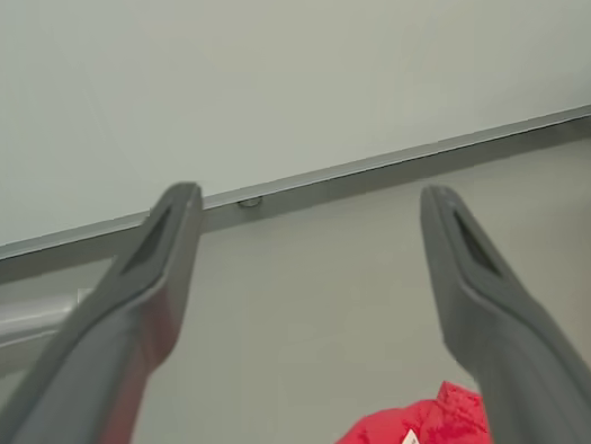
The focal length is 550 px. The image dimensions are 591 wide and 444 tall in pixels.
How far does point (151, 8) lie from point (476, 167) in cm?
52.6

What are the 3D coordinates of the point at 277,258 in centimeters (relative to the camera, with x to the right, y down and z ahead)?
(-2.1, 4.6, 72.5)

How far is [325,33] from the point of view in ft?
1.947

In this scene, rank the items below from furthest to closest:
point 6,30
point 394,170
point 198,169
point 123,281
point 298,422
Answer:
point 394,170 > point 198,169 > point 298,422 > point 6,30 > point 123,281

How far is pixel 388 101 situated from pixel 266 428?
0.401 meters

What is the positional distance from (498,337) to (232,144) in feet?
1.956

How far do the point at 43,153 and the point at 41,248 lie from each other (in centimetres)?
14.3

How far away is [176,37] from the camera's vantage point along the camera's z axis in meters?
0.550

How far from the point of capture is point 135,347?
0.078 m

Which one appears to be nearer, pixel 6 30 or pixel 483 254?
pixel 483 254

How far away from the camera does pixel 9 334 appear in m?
0.569

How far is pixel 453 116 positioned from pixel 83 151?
0.466 metres

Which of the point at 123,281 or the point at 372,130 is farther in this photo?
the point at 372,130

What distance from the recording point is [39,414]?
6.3cm

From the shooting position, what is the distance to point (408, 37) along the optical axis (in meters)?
0.626

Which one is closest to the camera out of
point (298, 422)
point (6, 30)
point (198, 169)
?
point (6, 30)

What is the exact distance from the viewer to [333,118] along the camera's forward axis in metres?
0.673

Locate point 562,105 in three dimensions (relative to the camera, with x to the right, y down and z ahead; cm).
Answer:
(38.4, -16.8, 77.1)

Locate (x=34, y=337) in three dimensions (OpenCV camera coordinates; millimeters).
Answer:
(-269, 119, 580)

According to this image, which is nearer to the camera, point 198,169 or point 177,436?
point 177,436

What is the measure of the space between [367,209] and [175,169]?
0.277 metres

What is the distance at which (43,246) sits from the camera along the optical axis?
68.1 cm

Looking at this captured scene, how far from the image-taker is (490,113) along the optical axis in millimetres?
740
